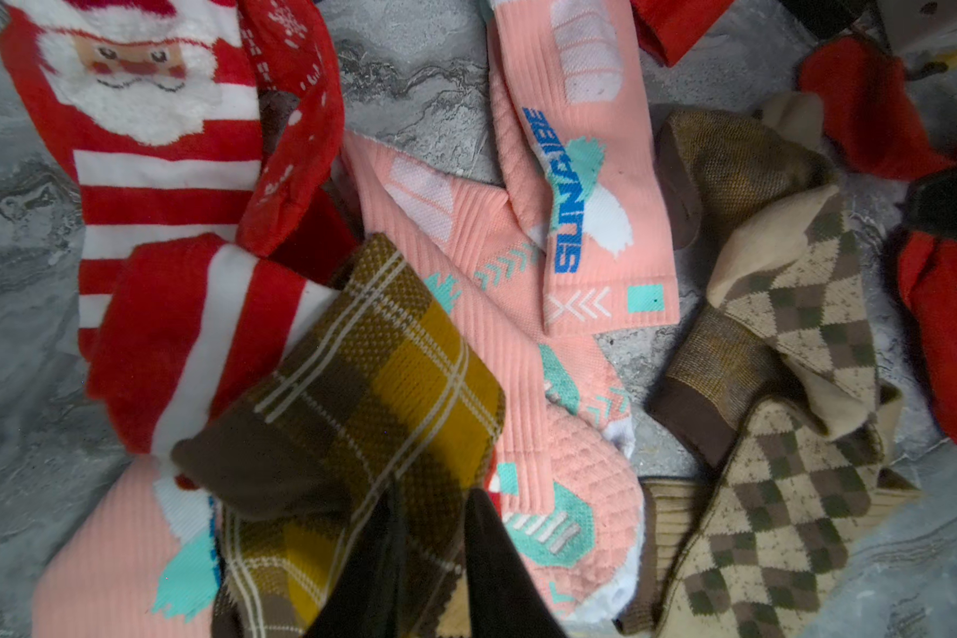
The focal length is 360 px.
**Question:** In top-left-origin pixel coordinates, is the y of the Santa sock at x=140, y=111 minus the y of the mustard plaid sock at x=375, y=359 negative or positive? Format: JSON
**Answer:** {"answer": "negative"}

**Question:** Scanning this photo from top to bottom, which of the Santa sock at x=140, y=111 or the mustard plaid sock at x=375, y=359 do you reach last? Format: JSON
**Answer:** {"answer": "the mustard plaid sock"}

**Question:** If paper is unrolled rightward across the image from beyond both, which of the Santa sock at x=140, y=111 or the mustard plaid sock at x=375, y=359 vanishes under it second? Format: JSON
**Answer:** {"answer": "the mustard plaid sock"}

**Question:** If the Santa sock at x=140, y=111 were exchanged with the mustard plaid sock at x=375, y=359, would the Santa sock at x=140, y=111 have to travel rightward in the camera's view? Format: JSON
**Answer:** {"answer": "yes"}

